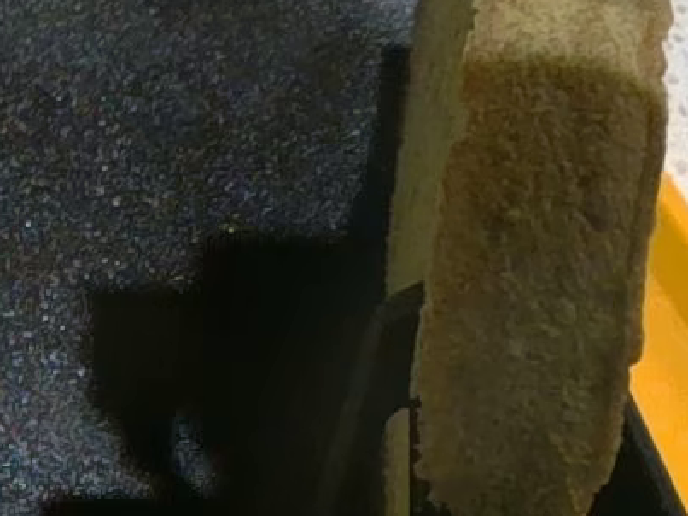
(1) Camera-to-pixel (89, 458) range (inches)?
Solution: 8 inches
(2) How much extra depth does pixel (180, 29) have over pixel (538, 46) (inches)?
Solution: 6 inches
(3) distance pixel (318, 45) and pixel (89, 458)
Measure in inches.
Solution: 4 inches
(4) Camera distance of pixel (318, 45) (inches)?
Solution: 9 inches
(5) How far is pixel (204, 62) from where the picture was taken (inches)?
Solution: 9 inches
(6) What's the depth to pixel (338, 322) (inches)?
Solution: 9 inches
